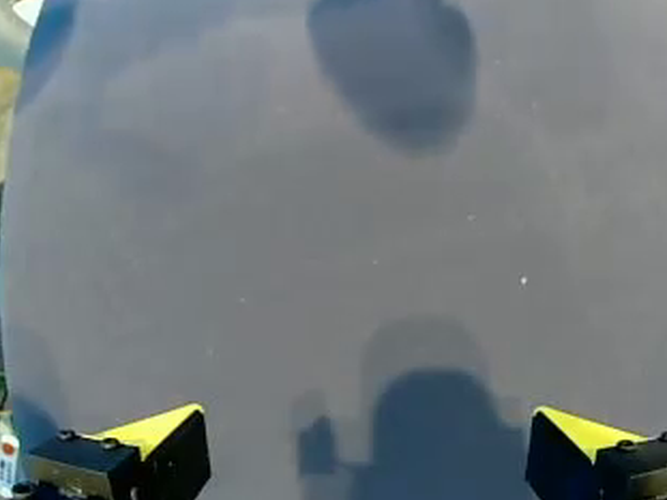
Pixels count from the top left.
How far away does the spot at pixel <179, 13> sit from the point where this was shot? A rough figure will do. Roughly 35 centimeters
Seen from the camera, which is farther off, the spot at pixel <46, 305> or the spot at pixel <376, 475>? The spot at pixel <46, 305>
Taking depth into account, what's the distance between the spot at pixel <46, 305> and the spot at pixel <374, 127>? A rough figure will do. Roughly 28 centimeters
